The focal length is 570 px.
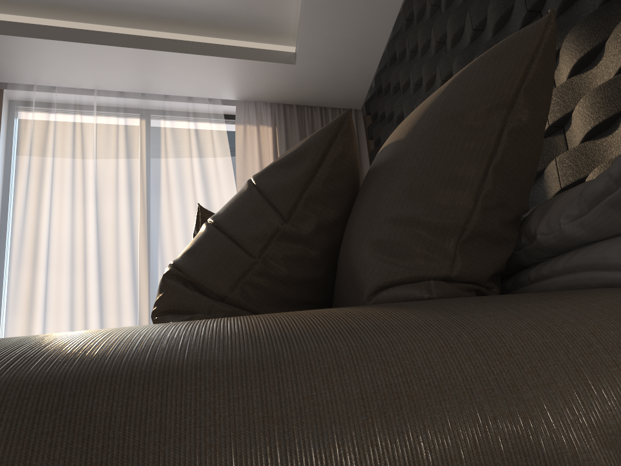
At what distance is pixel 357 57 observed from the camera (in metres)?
3.64

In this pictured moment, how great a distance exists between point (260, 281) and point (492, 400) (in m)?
0.70

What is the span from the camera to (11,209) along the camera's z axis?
3.62 meters

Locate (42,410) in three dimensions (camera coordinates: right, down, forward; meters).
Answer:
(-0.18, 0.12, 0.41)

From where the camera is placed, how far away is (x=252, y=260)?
107 centimetres

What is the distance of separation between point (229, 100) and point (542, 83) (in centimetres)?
351

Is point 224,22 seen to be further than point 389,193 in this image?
Yes

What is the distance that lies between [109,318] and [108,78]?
59.7 inches

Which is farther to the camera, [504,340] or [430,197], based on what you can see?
[430,197]

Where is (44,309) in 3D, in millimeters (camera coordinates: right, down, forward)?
(-1562, 448, 3547)

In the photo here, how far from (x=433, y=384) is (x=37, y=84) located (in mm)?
3982

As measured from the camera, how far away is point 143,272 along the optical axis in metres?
3.67

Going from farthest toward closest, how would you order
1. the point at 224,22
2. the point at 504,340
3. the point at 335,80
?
the point at 335,80 → the point at 224,22 → the point at 504,340

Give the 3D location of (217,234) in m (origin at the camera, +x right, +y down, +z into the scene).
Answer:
(-0.18, 0.00, 1.12)

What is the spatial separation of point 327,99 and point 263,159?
672 mm

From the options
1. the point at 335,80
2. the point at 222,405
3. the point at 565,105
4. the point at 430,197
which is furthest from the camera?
the point at 335,80

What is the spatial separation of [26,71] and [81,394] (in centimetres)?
375

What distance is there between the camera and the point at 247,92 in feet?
13.2

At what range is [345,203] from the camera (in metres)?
1.10

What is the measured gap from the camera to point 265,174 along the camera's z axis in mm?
1139

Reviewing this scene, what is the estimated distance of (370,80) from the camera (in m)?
3.94

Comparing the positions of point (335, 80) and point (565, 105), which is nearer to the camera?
point (565, 105)

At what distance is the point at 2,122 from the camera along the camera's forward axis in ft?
12.2
